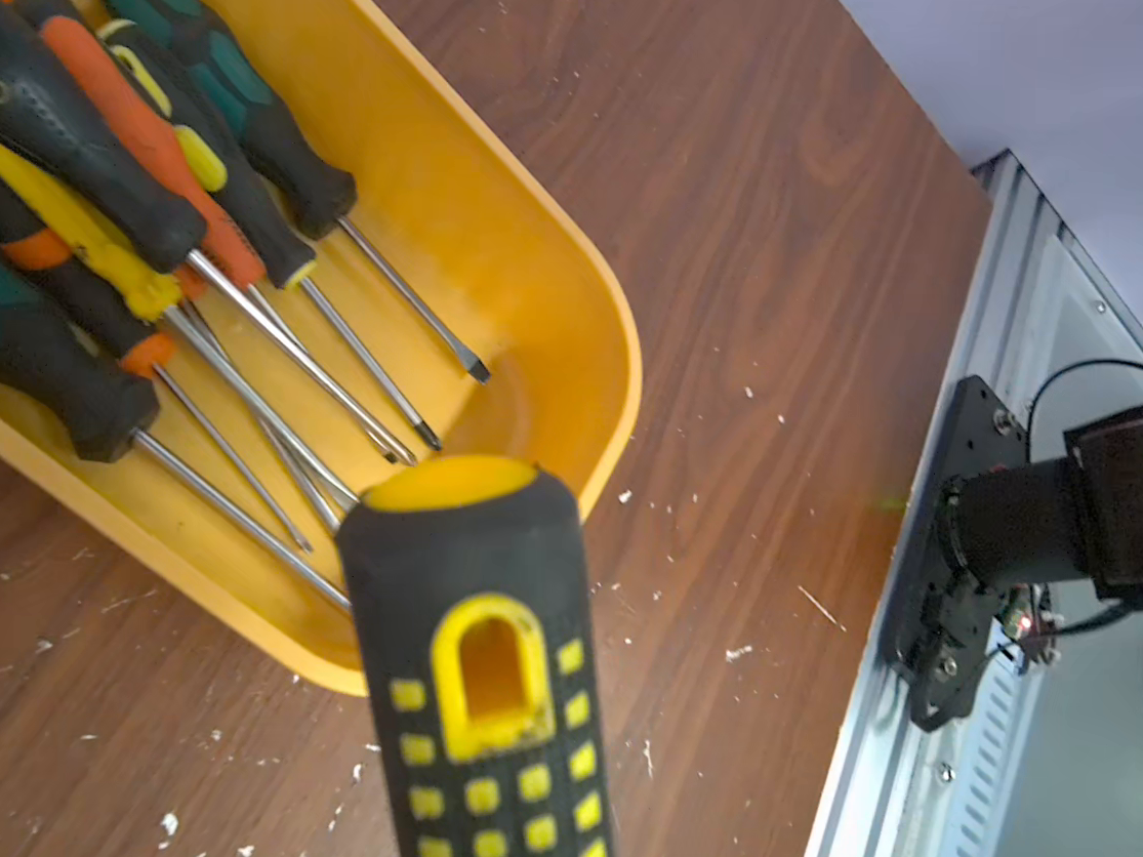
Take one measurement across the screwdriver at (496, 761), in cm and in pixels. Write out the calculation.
True size ≈ 2.1 cm
Edges: (387, 778), (602, 745)
Size in the image = sqrt((602 - 387)^2 + (778 - 745)^2) = 218 px
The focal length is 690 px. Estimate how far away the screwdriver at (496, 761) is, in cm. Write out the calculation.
Depth = focal length * true size / size in the image = 690 * 2.1 / 218 = 6.6 cm
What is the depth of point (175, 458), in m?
0.22
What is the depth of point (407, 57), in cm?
22.3
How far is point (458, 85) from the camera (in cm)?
31.0
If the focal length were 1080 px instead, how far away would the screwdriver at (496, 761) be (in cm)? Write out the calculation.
Depth = focal length * true size / size in the image = 1080 * 2.1 / 218 = 10.4 cm
